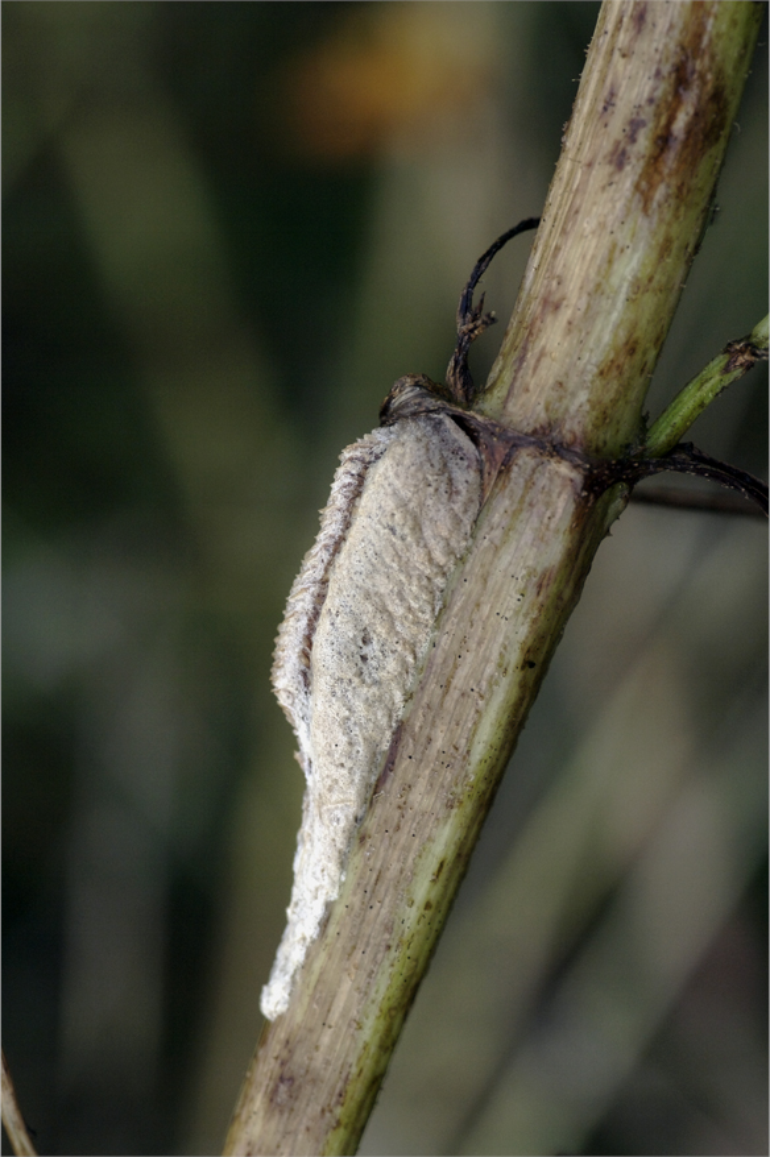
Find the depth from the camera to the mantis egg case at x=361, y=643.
Approximately 5.1 centimetres.
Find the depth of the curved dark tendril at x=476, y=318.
Approximately 4.9 centimetres.
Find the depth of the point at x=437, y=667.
Approximately 5.0 centimetres.
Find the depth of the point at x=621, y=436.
Approximately 4.7 centimetres.
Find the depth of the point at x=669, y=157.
Approximately 4.5 centimetres.
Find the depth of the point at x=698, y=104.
Approximately 4.4 centimetres.
